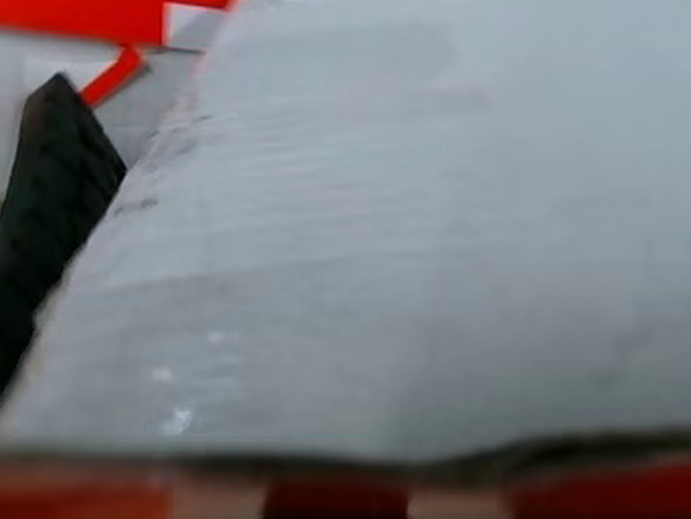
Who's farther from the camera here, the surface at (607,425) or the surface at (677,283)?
surface at (677,283)
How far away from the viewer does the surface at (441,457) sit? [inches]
3.3
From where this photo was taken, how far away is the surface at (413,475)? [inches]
2.8
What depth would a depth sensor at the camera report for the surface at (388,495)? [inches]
2.7
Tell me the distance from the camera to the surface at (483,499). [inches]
2.8
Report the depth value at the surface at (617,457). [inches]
2.9
